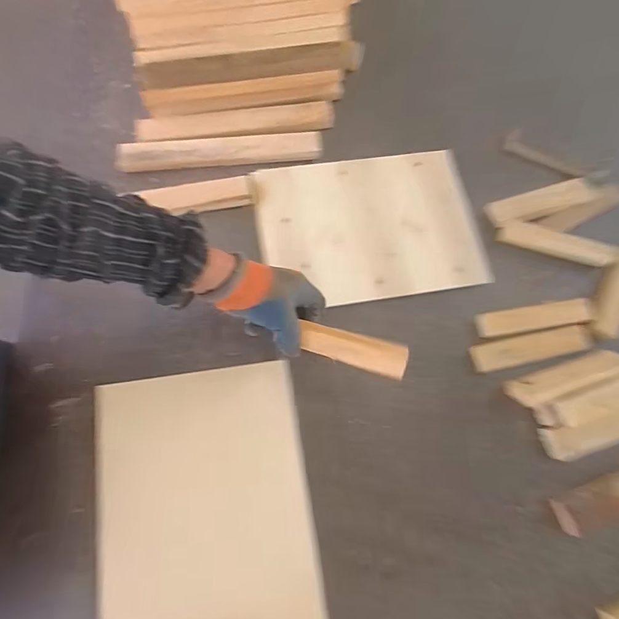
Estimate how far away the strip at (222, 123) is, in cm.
62.3
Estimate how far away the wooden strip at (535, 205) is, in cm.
61.3
